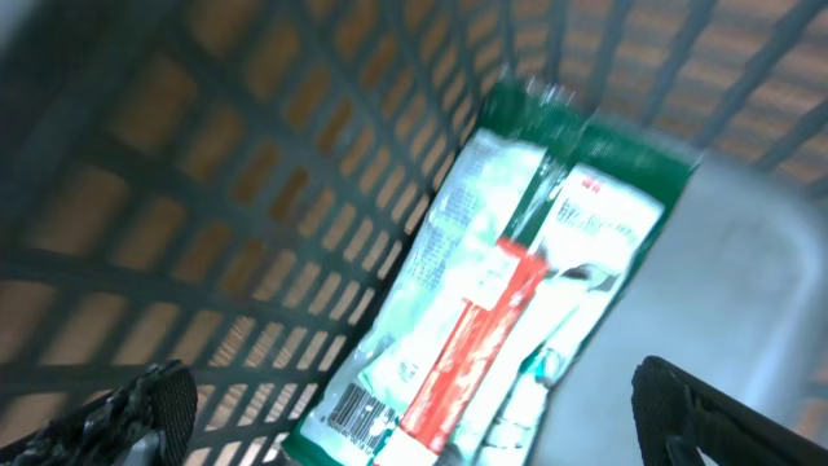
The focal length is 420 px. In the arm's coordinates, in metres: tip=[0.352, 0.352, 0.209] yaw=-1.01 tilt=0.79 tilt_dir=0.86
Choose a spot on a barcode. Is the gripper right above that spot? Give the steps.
Barcode: pixel (360, 412)
Going straight down, the gripper lands at: (486, 369)
Offset right in the image ≈ -0.084 m
Offset up in the image ≈ -0.029 m
Image right, in the arm's axes = (cos(yaw), sin(yaw)) = (cos(-1.01), sin(-1.01)) = (0.532, -0.847)
Image up, in the arm's axes = (-sin(yaw), cos(yaw)) = (0.847, 0.532)
Move = offset right × image right + offset up × image up = -0.084 × (0.532, -0.847) + (-0.029) × (0.847, 0.532) = (-0.069, 0.056) m
New position = tip + move = (0.352, 0.352) + (-0.069, 0.056) = (0.283, 0.408) m
Length of the move = √((-0.069)² + 0.056²) = 0.089 m
Lined up (within 0.02 m)? 0.089 ≥ 0.02, so no
